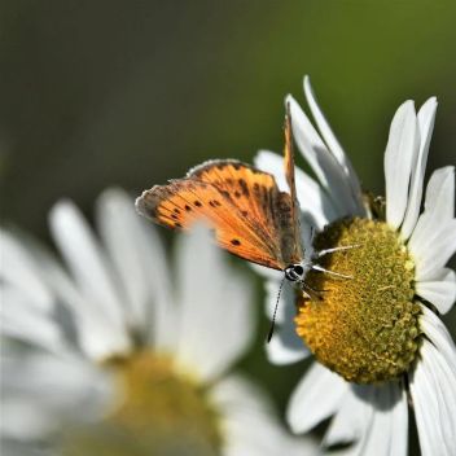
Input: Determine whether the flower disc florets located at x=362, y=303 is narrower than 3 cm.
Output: Yes.
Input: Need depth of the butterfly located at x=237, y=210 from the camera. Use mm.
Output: 149 mm.
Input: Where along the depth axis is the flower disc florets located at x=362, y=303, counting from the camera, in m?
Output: 0.149 m.
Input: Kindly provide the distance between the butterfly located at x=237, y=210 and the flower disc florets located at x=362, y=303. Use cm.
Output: 1.3 cm.
